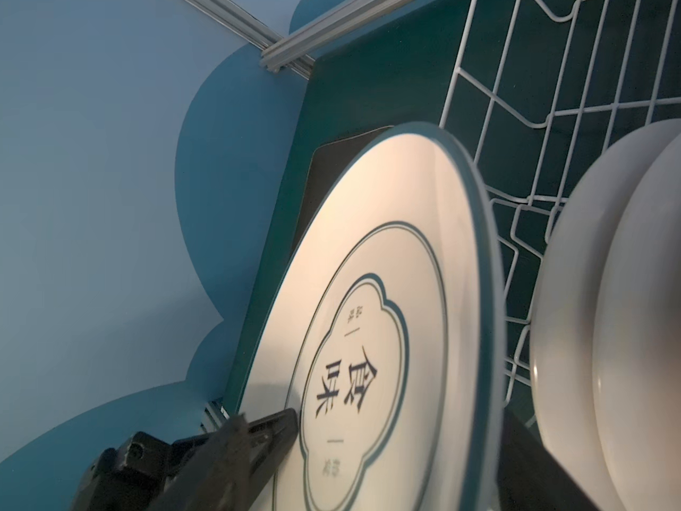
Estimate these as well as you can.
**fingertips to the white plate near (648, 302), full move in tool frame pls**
right by 10.5 cm, then up by 0.5 cm, then forward by 4.1 cm

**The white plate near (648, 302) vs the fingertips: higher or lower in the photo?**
higher

